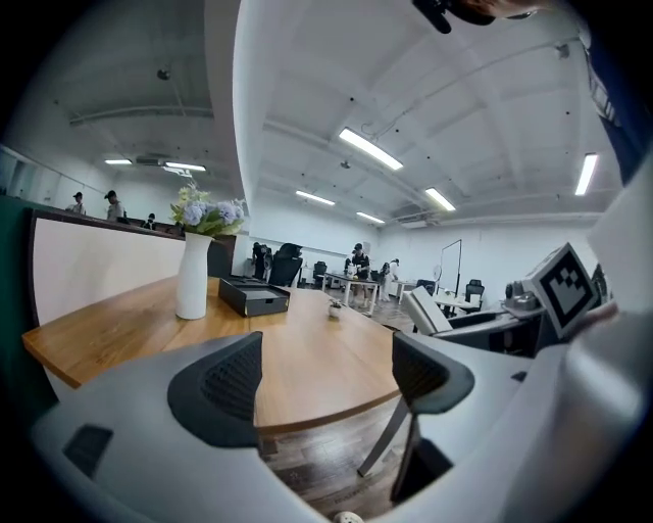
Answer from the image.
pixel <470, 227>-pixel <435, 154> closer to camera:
pixel <435, 154>
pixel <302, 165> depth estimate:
383 cm
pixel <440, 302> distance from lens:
159 cm
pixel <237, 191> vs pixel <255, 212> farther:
pixel <255, 212>
